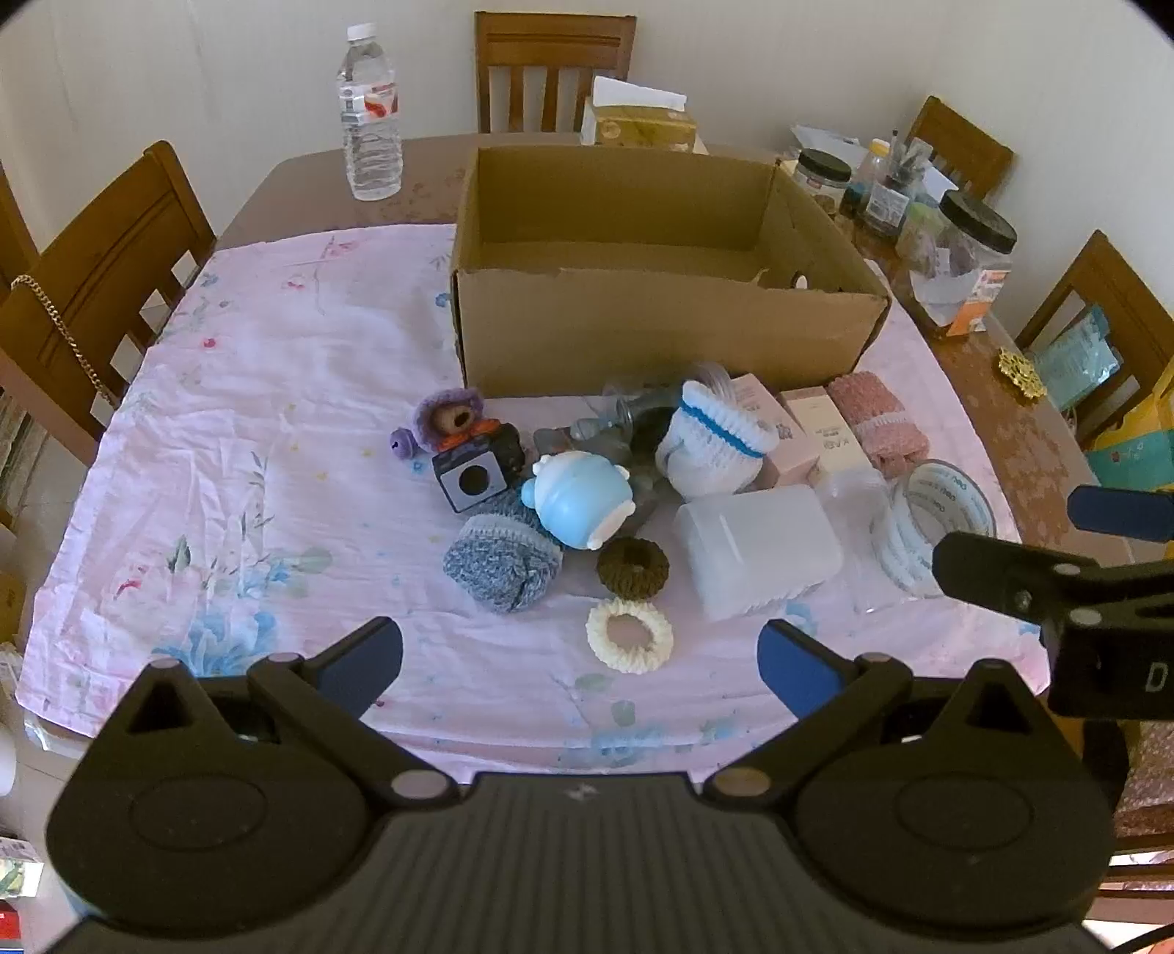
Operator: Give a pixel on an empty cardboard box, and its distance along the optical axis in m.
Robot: (661, 323), 0.325 m
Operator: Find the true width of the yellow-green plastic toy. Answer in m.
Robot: I'd need a view that shows the yellow-green plastic toy, and this one doesn't.
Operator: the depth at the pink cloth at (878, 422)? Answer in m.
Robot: About 0.352 m
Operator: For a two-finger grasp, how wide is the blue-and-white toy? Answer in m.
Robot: About 0.053 m
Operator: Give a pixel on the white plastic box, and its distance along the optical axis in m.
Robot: (756, 551), 0.280 m
